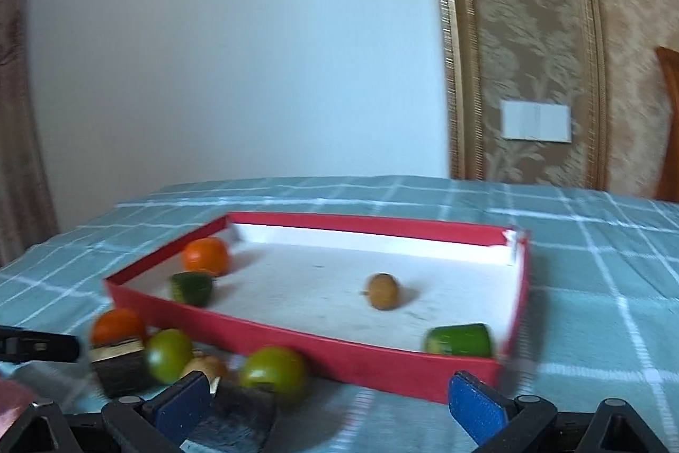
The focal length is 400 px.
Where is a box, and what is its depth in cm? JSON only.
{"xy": [294, 285], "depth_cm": 33.4}
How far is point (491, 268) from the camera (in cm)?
32.4
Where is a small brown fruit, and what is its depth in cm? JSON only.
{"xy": [382, 287], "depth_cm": 27.9}
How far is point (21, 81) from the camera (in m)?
0.852
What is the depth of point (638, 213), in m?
0.442
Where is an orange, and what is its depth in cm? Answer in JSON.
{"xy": [208, 254], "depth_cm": 35.1}
